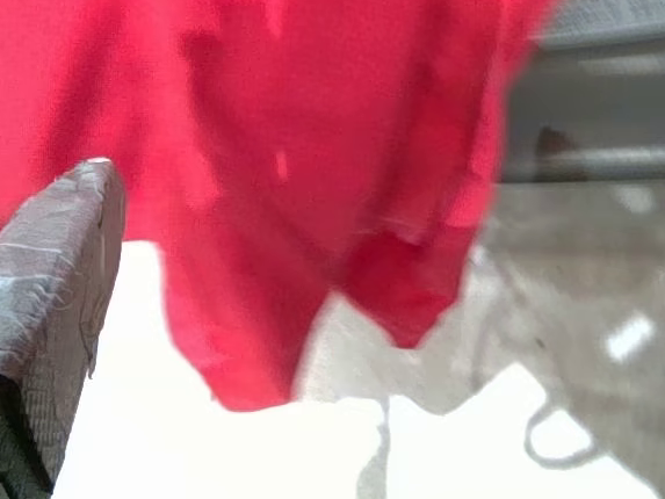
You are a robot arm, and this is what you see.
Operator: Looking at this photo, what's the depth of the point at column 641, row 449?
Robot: The distance from the camera to the point at column 641, row 449 is 48.7 cm.
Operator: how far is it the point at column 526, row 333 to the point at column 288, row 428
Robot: A string stretched from the point at column 526, row 333 to the point at column 288, row 428 would measure 16.9 cm.
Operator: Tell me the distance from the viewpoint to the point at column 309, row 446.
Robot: From where the picture was taken, the point at column 309, row 446 is about 49.8 cm away.
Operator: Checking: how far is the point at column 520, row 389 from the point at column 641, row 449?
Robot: The distance separating the point at column 520, row 389 and the point at column 641, row 449 is roughly 8.5 cm.
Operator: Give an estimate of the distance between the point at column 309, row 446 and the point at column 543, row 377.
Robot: The real-world distance between the point at column 309, row 446 and the point at column 543, row 377 is approximately 16.0 cm.
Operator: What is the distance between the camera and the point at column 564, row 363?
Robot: From where the picture was taken, the point at column 564, row 363 is about 49.4 cm away.
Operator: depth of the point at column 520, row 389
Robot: The point at column 520, row 389 lies at roughly 49.4 cm from the camera.
